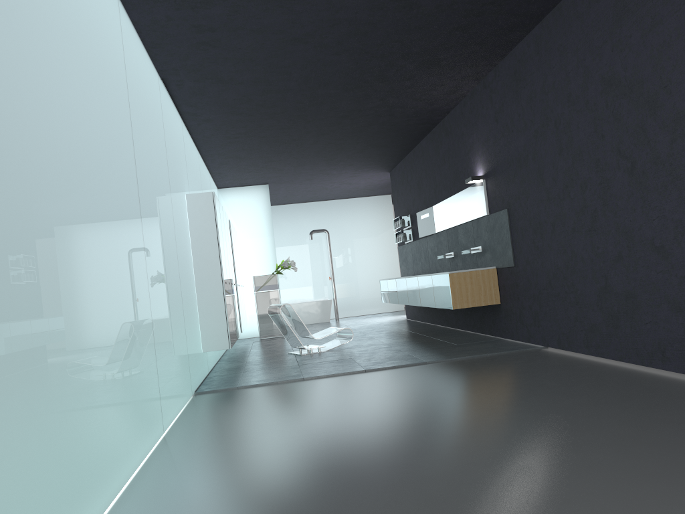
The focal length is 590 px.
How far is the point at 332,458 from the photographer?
3.82 metres

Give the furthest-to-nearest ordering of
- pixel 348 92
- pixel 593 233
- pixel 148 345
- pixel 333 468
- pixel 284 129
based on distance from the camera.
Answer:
pixel 284 129
pixel 348 92
pixel 593 233
pixel 148 345
pixel 333 468

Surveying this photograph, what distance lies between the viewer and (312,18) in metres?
6.00

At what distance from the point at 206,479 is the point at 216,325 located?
471 cm

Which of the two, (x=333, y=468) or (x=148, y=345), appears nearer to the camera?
(x=333, y=468)

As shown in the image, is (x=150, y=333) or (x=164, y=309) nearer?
(x=150, y=333)

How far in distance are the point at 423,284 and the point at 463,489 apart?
24.0 feet

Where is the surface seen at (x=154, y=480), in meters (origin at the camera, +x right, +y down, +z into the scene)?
(-1.19, 1.34, 3.76)

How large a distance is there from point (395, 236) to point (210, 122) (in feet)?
20.7

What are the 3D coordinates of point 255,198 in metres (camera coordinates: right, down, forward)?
(-2.18, -1.79, 14.83)

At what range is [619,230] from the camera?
5670mm

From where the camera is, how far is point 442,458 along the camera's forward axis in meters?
3.55

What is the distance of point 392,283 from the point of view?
1280cm

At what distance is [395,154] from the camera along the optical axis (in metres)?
13.1

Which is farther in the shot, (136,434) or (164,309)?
(164,309)

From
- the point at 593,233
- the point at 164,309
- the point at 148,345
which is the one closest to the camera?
the point at 148,345

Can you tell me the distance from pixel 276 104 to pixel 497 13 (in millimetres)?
3487

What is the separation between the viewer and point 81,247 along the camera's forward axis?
3353 mm

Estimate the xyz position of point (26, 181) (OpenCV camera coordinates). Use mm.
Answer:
(-1415, -395, 2656)

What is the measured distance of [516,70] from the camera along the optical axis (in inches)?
294

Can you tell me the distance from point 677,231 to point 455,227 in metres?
5.66

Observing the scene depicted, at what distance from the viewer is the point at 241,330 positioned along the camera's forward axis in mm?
11600

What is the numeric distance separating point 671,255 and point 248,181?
35.2 ft
